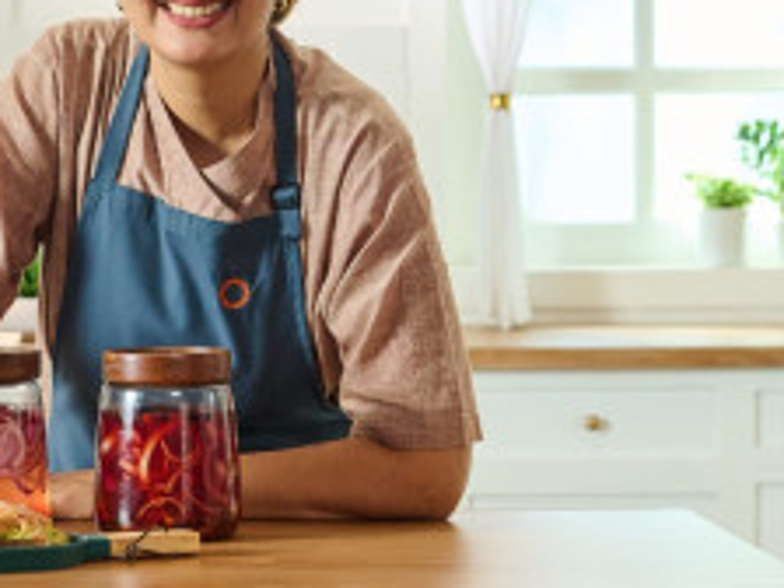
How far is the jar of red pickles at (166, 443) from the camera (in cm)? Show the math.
Edge pixels: (164, 346), (164, 534)
Actual size ≈ 14.2 cm
Apparent size = 534 - 346 = 188 px
Focal length ≈ 2230 px
Depth = focal length * actual size / apparent size = 2230 * 14.2 / 188 = 168.4 cm
